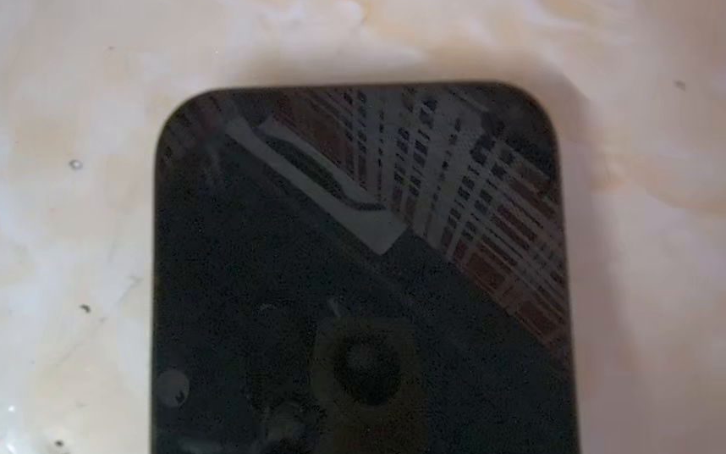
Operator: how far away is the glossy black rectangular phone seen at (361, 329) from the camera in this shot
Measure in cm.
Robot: 9.4 cm.
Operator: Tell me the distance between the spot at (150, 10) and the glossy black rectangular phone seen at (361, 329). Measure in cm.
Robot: About 7.8 cm apart.
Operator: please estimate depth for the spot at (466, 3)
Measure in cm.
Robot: 12.3 cm from the camera.
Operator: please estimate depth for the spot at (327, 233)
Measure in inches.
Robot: I'd say 3.8 in.
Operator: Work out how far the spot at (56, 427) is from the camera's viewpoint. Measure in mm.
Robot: Approximately 114 mm.
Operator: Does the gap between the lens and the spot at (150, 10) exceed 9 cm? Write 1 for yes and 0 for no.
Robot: 1
